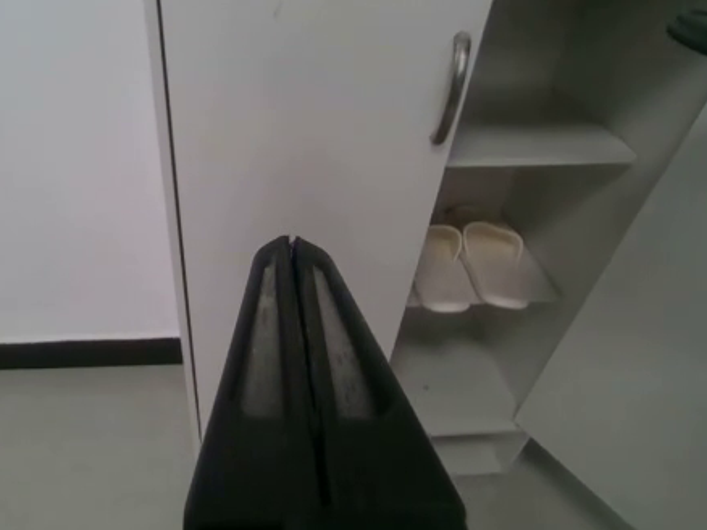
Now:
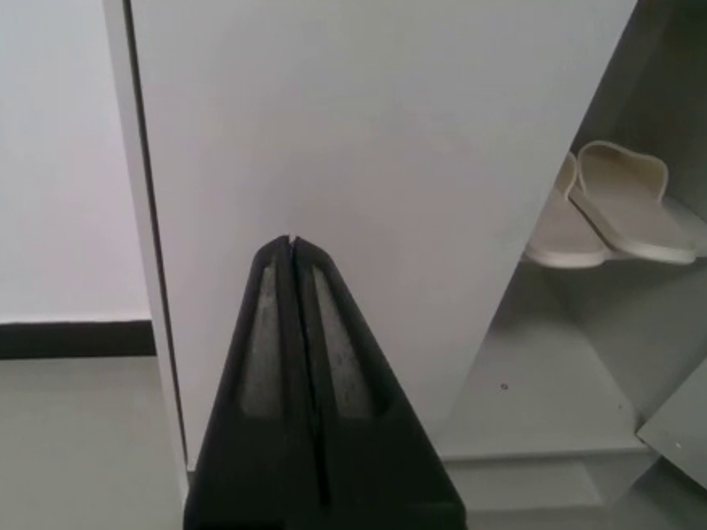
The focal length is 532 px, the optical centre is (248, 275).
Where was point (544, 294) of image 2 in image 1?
[463, 318]
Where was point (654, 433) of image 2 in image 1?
[523, 419]
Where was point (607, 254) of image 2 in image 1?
[474, 301]
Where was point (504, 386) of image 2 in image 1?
[426, 387]
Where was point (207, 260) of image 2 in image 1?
[221, 317]
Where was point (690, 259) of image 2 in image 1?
[523, 305]
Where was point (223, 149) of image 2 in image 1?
[232, 263]
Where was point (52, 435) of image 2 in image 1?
[97, 425]
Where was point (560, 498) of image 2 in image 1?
[470, 467]
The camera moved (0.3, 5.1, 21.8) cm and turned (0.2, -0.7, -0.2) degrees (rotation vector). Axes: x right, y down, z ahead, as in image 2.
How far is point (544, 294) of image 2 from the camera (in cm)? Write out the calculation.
Same point in image 1: (463, 318)
Lens distortion: small
Without the rotation = (463, 318) rotated by (-0.2, 0.7, 0.2) degrees = (471, 321)
Shift in x = 471 - 544 = -73 px
Pixels from centre = 471 - 248 = 223 px
Depth = (focal length * move right - pixels from centre * move ahead) / shift = (532 * 0.3 - 223 * 21.8) / (-73) = (159.6 - 4861.4) / (-73) = -4701.8 / (-73) = 64.4 cm
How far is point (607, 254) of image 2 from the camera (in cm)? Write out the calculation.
Same point in image 1: (474, 301)
Lens distortion: small
Without the rotation = (474, 301) rotated by (-0.2, 0.7, 0.2) degrees = (482, 304)
Shift in x = 482 - 607 = -125 px
Pixels from centre = 482 - 248 = 234 px
Depth = (focal length * move right - pixels from centre * move ahead) / shift = (532 * 0.3 - 234 * 21.8) / (-125) = (159.6 - 5101.2) / (-125) = -4941.6 / (-125) = 39.5 cm
